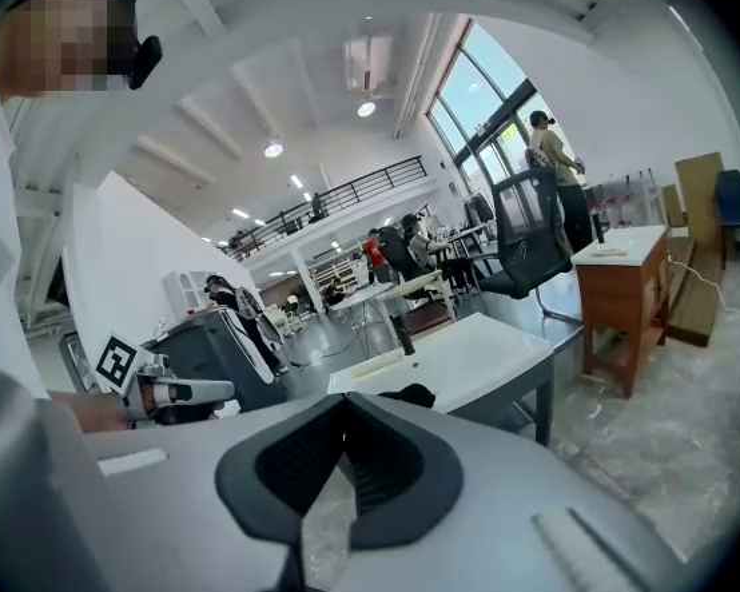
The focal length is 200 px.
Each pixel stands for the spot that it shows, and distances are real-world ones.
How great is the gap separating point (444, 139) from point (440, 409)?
705.5cm

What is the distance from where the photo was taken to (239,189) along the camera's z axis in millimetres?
5229

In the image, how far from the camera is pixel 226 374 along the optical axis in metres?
1.173

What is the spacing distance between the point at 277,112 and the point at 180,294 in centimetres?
511.6

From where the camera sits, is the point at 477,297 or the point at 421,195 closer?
the point at 477,297

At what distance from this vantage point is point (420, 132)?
551.0cm

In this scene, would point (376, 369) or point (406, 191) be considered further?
point (406, 191)

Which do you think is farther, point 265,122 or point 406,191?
point 406,191

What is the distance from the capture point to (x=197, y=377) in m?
1.077

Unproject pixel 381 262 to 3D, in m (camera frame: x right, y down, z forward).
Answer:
(0.245, -0.709, 4.256)

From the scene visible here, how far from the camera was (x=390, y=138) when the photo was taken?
583.8 centimetres

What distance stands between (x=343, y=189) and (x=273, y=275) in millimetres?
3726

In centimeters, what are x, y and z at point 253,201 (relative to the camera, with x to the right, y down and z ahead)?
(-379.8, -316.9, 563.6)

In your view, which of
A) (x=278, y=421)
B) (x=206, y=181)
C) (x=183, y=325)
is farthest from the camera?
(x=206, y=181)

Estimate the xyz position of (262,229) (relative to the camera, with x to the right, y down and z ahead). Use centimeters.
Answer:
(-359.4, -228.1, 604.7)

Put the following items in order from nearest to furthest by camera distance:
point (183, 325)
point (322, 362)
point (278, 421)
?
point (278, 421), point (183, 325), point (322, 362)

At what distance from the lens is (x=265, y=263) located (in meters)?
5.889

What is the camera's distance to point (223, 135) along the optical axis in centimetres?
362.7

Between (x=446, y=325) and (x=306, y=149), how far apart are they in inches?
265.79

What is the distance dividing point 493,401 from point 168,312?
335.4 centimetres

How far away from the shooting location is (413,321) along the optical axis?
1.280 meters

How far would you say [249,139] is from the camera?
4.268 m

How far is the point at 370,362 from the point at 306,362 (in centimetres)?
208.5
